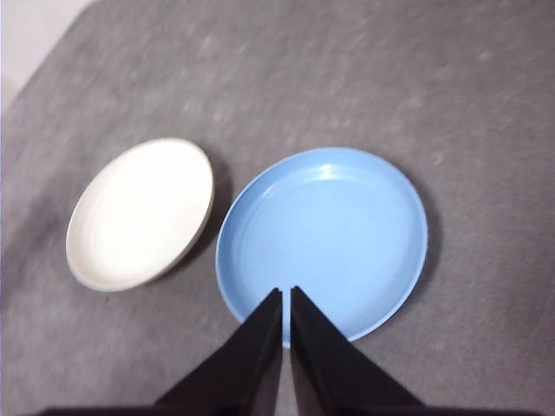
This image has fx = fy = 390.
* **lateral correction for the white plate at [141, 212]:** left
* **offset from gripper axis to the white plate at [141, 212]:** 18 cm to the left, then 11 cm down
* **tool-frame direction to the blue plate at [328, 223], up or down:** down
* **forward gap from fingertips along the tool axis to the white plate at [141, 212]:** 34 cm
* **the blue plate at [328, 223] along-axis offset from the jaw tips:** 25 cm
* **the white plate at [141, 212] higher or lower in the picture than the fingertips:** higher
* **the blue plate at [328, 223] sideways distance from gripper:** 4 cm to the right
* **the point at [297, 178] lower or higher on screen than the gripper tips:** higher
